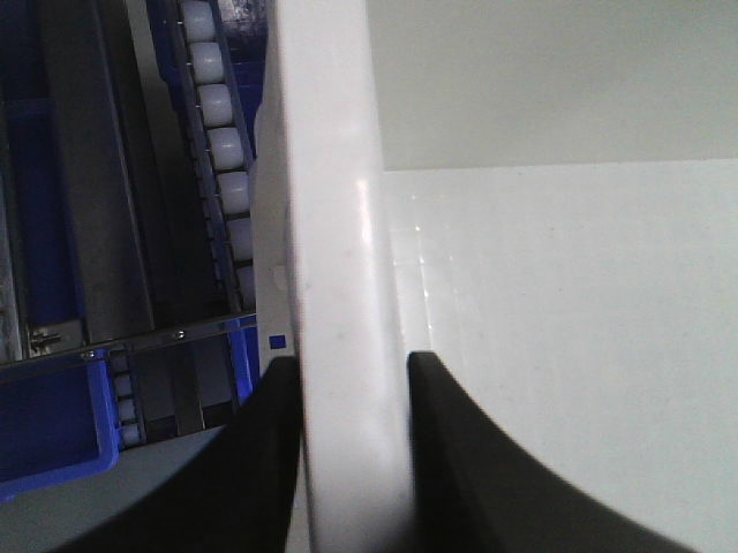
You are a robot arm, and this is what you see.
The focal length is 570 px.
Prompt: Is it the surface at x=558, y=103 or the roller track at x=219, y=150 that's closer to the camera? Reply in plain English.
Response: Of the roller track at x=219, y=150 and the surface at x=558, y=103, the one nearer the lens is the surface at x=558, y=103.

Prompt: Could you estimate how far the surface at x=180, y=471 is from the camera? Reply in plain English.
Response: The distance between the lens and the surface at x=180, y=471 is 3.0 in.

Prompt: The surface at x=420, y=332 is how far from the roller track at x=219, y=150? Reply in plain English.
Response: The distance from the roller track at x=219, y=150 to the surface at x=420, y=332 is 8.7 in.

